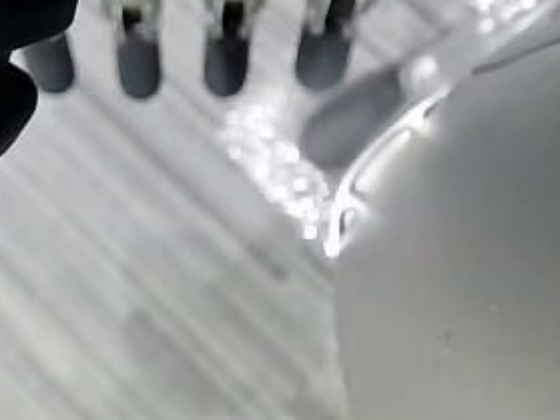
depth of the point at (181, 119) ... 57.2cm
viewer distance to the point at (201, 115) ... 57.1cm
range to the point at (241, 23) ... 16.6cm
